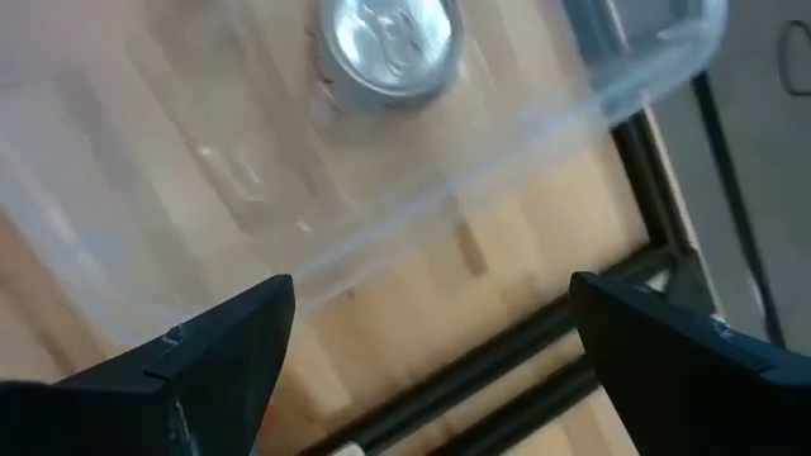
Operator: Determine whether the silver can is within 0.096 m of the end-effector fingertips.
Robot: Nope.
